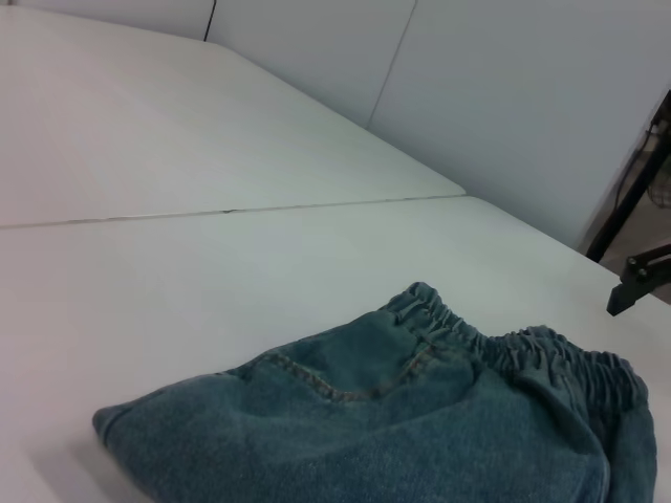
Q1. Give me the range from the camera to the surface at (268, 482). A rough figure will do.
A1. 11 inches.

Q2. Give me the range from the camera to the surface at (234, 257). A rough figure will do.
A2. 19 inches.

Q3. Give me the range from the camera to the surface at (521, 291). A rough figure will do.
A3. 25 inches.

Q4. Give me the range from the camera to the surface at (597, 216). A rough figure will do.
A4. 35 inches.

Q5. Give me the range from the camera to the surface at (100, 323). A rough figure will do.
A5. 14 inches.

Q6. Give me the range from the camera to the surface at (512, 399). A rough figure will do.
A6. 15 inches.

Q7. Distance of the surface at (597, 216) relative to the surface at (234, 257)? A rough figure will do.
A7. 24 inches.

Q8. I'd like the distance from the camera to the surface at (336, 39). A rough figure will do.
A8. 41 inches.

